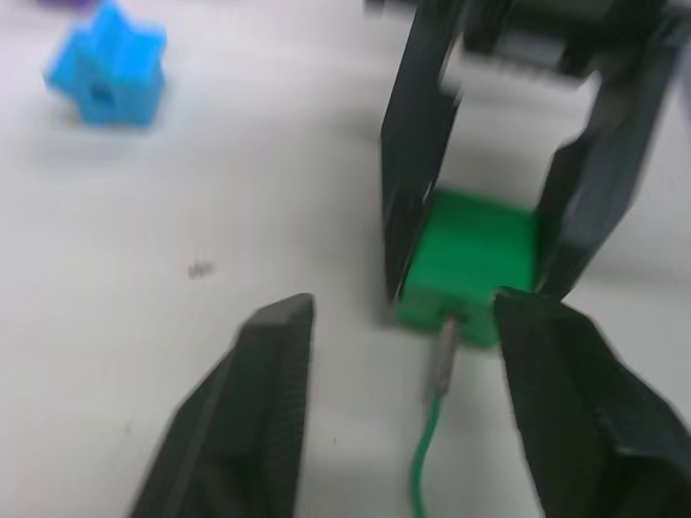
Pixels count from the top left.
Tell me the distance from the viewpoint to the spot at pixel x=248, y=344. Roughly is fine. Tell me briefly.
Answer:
Close to 3 inches.
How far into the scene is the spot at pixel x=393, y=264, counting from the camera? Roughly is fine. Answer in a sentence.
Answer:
That's 4 inches.
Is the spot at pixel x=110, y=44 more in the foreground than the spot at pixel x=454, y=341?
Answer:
No.
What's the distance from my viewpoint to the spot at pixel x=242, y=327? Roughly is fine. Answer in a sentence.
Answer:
The camera is 3 inches from the spot at pixel x=242, y=327.
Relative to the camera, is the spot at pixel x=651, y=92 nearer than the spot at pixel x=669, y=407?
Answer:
No.
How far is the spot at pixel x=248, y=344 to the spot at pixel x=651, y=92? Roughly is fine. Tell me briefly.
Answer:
Approximately 4 inches.
